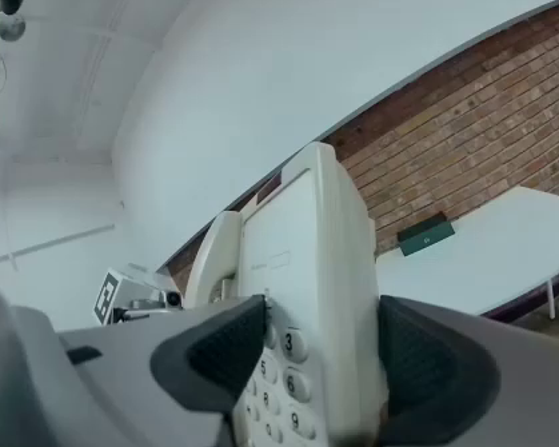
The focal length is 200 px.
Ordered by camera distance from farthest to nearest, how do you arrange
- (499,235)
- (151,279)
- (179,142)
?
(151,279), (179,142), (499,235)

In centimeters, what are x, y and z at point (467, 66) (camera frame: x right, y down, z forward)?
(83.2, -71.5, 50.4)

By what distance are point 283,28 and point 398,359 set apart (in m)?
1.289

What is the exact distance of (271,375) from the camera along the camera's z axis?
0.324 feet

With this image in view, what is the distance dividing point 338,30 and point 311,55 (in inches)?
6.98

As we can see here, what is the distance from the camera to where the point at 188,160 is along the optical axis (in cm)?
138.2

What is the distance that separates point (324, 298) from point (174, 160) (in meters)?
1.713

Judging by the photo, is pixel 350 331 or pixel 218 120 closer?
pixel 350 331

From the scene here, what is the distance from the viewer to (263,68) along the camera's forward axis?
2.969 ft

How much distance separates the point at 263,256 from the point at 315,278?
43 millimetres

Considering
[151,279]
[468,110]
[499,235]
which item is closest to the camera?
[499,235]

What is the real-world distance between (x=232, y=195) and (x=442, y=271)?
3.731 ft

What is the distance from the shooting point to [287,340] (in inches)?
3.58

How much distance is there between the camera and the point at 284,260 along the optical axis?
10.1 centimetres

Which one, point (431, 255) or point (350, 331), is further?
point (431, 255)

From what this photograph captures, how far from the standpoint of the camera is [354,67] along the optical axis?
2.238 ft

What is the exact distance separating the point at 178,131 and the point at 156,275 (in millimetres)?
1745

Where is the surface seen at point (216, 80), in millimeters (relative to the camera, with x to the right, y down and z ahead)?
(-426, -873, 1085)

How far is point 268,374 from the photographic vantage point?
10.1 cm

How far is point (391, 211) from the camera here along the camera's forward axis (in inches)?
35.63

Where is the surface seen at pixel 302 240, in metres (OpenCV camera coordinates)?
(0.010, 0.008, 0.093)

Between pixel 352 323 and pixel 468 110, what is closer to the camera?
pixel 352 323

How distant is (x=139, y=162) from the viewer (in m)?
1.821
